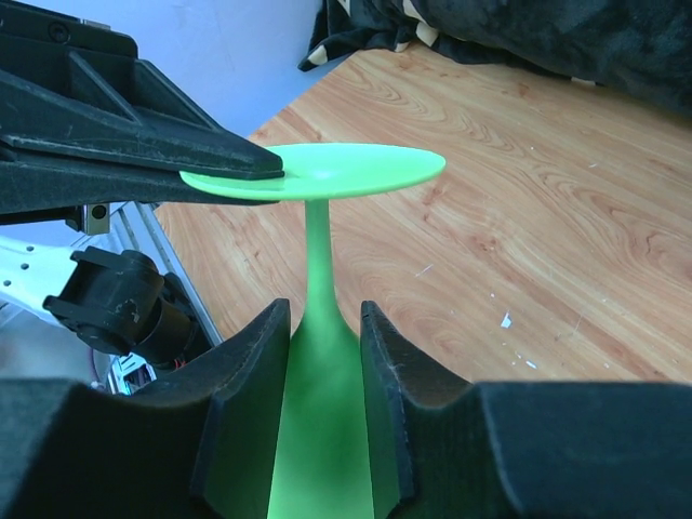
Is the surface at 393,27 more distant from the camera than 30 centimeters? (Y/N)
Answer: Y.
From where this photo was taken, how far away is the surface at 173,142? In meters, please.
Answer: 0.111 meters.
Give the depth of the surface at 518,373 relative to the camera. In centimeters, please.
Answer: 34.3 centimeters.
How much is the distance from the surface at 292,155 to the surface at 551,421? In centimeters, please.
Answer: 13.6 centimeters.
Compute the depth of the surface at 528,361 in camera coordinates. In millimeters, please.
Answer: 346 millimeters.
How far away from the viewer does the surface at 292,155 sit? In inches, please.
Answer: 6.1 inches.
